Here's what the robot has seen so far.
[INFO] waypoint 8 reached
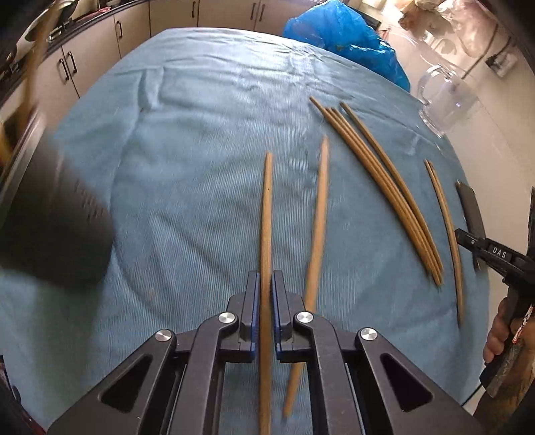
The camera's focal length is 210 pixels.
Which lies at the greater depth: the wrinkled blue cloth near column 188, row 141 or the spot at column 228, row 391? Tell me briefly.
That would be the wrinkled blue cloth near column 188, row 141.
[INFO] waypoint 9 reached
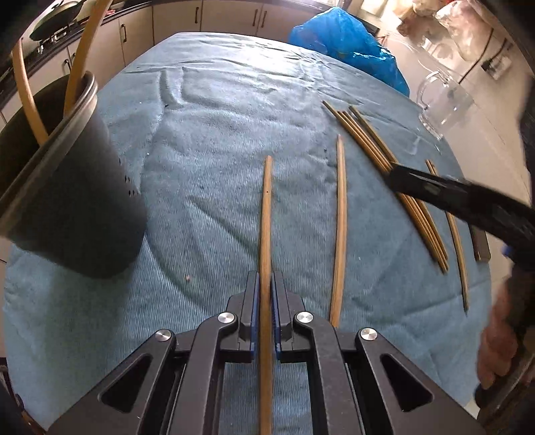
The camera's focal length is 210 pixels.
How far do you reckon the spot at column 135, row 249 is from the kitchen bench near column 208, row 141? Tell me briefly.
My estimate is 107 millimeters.
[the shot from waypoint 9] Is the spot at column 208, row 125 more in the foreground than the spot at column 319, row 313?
no
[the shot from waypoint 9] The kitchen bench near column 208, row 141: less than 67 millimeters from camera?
no
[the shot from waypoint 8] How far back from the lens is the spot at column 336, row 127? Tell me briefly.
Around 197 millimeters.
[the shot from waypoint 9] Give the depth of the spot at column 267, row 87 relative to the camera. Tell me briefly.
About 219 millimeters.
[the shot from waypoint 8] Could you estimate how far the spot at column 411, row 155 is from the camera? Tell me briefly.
About 226 millimeters.
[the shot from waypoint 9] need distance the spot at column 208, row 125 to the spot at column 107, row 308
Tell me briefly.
Looks like 173 millimeters.
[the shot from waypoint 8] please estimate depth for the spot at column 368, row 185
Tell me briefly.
I'd say 180 millimeters.
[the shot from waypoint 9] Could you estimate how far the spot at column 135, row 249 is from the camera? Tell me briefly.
Depth: 113 millimeters.
